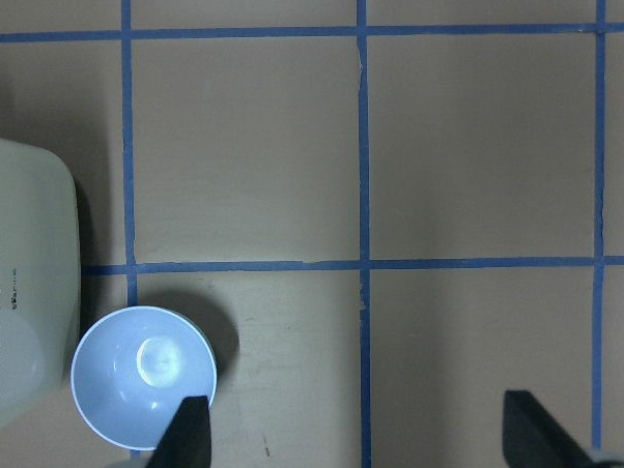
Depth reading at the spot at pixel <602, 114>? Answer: Approx. 480 millimeters
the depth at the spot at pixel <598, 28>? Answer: Approx. 477 millimeters
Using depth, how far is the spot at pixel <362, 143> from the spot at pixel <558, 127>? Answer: Approx. 199 millimeters
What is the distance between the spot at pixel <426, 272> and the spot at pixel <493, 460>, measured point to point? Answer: Approx. 209 millimeters
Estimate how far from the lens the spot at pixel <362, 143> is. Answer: Approx. 485 millimeters
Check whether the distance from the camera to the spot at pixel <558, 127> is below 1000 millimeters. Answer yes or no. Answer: Yes
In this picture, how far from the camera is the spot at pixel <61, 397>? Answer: Approx. 506 millimeters
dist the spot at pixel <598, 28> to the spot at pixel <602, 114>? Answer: Approx. 87 millimeters
